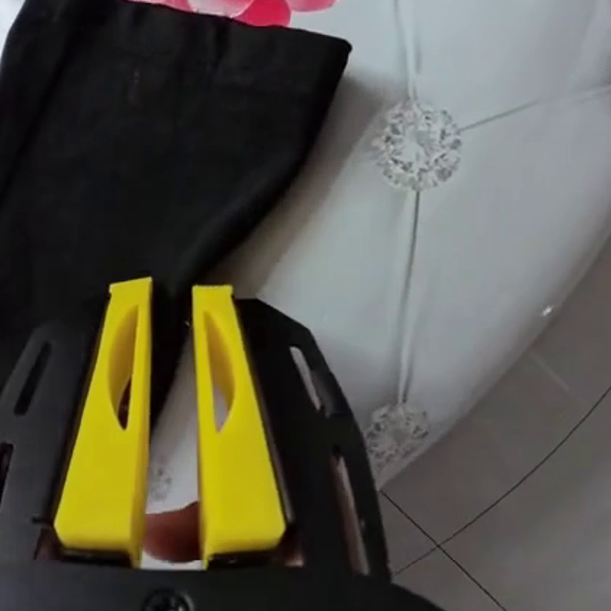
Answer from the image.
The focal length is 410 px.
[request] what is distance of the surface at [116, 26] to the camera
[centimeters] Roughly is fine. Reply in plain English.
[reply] It's roughly 19 cm from the lens.
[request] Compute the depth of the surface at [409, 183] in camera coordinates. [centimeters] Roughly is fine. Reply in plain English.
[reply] That's 18 cm.
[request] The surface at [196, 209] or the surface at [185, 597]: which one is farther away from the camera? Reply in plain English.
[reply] Probably the surface at [196, 209].
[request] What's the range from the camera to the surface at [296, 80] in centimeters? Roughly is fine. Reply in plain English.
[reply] It's about 17 cm away.
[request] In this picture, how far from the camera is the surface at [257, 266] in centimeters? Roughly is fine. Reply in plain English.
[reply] 20 cm.
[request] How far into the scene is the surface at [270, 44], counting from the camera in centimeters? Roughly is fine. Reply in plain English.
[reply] 17 cm, roughly.
